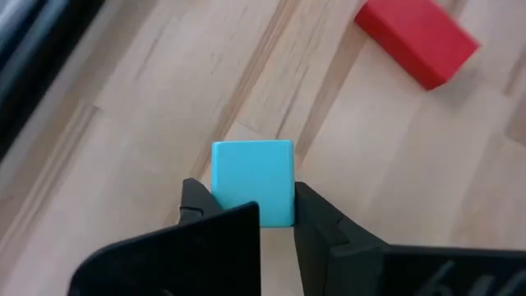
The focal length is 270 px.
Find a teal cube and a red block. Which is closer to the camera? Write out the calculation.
Teal cube: at (252, 164), depth ≈ 9.3 cm
Red block: at (430, 45), depth ≈ 13.8 cm
Depths: 9.3 < 13.8
Closer: teal cube
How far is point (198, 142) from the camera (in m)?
0.14
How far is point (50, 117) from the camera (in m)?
0.14
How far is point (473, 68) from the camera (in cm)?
15.1
